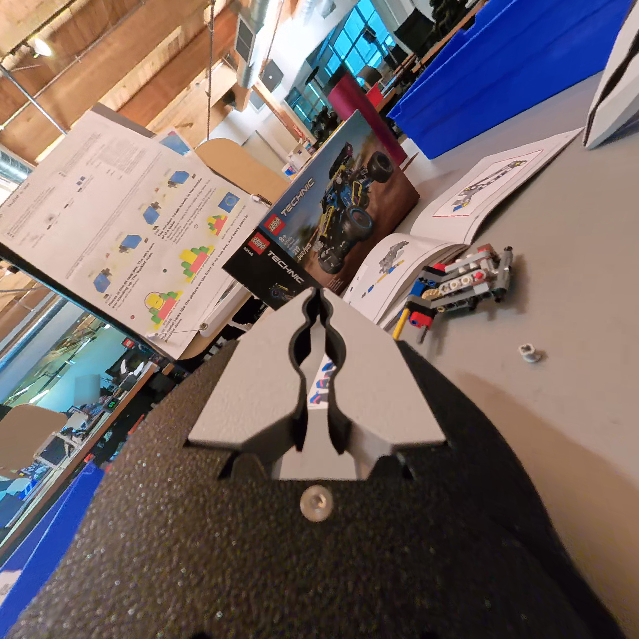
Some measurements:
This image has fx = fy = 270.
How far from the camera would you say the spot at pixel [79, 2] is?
266 cm
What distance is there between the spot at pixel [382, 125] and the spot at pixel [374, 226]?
34 cm
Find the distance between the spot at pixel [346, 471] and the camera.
18 cm
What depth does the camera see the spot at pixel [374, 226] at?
37 cm
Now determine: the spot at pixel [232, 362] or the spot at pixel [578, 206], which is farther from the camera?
the spot at pixel [578, 206]
